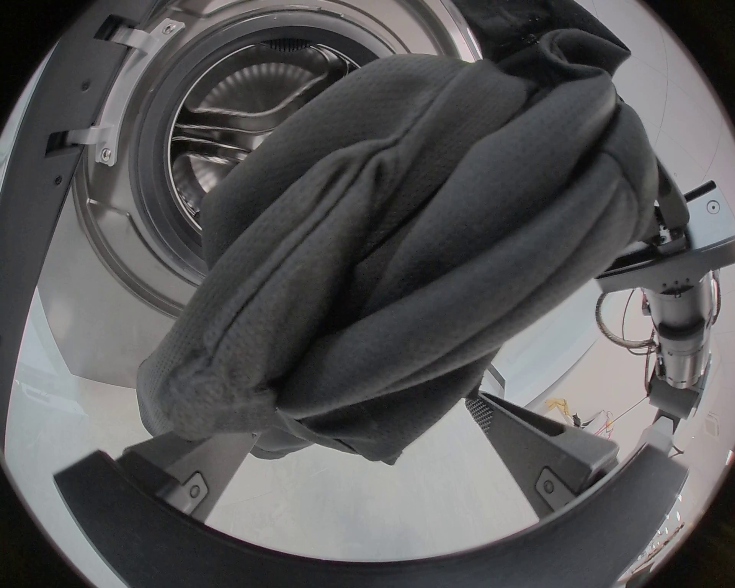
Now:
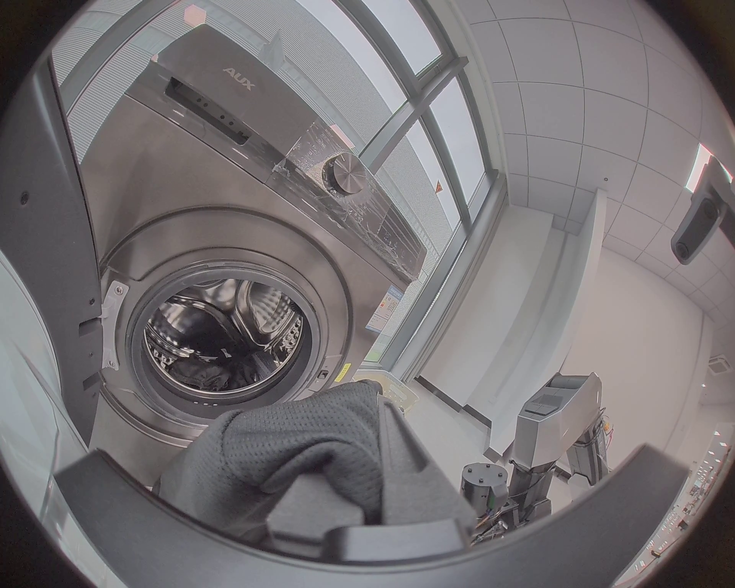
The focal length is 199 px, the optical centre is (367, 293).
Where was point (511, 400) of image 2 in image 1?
[529, 365]
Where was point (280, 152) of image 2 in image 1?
out of view
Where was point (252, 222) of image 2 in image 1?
out of view
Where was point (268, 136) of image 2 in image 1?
out of view
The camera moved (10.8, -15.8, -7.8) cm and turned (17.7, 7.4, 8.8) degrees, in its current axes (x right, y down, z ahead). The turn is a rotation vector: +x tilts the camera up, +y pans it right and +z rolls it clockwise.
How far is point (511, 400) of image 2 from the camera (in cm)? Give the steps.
Match in image 1: (529, 365)
Lens distortion: too large to triangulate
Depth: about 190.5 cm
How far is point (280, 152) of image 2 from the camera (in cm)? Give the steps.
Match in image 1: out of view, so can't triangulate
Depth: about 18.5 cm
